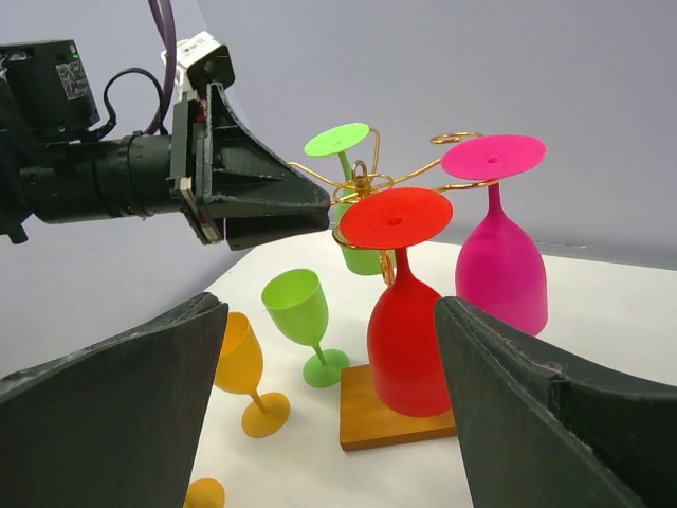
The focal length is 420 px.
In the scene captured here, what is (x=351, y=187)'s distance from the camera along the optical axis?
38.4 centimetres

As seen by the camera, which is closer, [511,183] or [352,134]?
[352,134]

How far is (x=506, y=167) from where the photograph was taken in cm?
29.1

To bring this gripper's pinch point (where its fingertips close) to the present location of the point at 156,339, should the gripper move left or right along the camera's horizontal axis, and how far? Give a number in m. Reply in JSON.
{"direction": "left", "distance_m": 0.040}

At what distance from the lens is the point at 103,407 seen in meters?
0.073

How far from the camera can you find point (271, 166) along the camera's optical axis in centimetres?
28.2

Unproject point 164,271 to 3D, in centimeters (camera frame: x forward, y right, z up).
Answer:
(90.5, -37.4, -4.5)

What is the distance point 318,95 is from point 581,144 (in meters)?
0.488

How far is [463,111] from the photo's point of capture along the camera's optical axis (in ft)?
2.266

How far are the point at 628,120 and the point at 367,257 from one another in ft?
1.357

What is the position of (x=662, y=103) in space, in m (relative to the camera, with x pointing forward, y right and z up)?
(0.529, 0.421, 0.190)

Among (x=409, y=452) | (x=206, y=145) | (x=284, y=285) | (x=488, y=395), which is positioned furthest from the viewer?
(x=284, y=285)

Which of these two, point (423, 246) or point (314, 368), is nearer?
point (314, 368)

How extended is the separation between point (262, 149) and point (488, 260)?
0.651ft

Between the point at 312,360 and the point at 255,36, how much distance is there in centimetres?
65.1

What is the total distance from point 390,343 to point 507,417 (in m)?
0.219

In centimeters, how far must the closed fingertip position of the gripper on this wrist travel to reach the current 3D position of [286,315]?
39.6

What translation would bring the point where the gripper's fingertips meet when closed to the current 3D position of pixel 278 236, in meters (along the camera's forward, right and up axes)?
(0.154, -0.039, 0.029)

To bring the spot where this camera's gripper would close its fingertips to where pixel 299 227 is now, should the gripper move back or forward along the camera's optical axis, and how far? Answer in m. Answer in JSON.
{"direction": "forward", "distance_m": 0.150}

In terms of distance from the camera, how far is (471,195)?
30.75 inches

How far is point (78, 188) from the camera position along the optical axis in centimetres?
27.1

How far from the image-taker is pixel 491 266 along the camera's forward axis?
0.338 meters

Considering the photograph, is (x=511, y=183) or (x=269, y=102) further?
(x=269, y=102)

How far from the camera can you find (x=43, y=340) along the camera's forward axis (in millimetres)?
740

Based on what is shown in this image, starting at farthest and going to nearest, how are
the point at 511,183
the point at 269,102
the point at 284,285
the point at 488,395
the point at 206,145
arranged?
the point at 269,102 > the point at 511,183 > the point at 284,285 > the point at 206,145 > the point at 488,395

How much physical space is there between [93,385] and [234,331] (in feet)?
1.658

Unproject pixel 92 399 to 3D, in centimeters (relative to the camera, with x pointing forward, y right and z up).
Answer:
(7.0, -4.1, -2.5)
